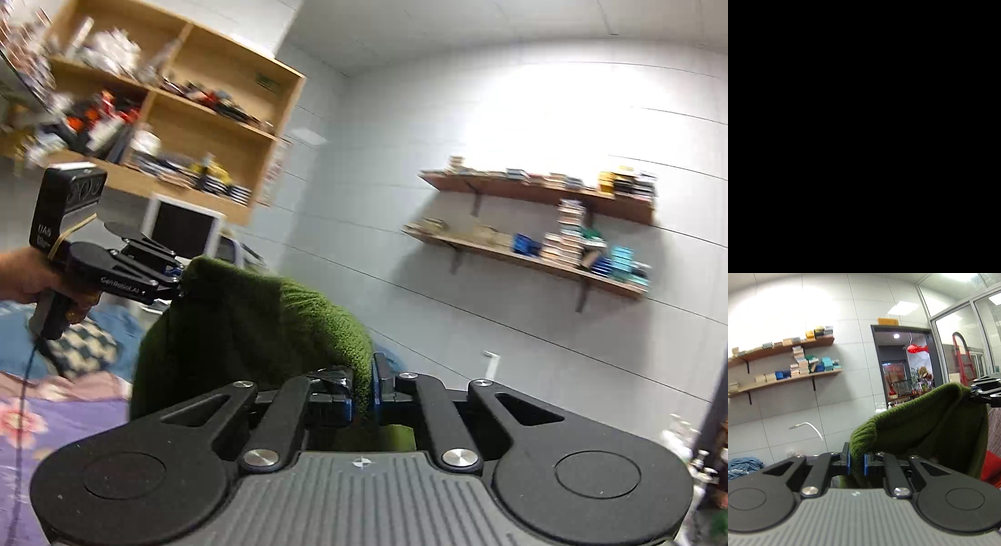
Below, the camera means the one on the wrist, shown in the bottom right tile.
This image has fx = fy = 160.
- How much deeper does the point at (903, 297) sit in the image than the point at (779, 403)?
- about 0.44 m
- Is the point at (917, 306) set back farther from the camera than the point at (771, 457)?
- yes
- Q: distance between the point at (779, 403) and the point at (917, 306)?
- about 2.18 m
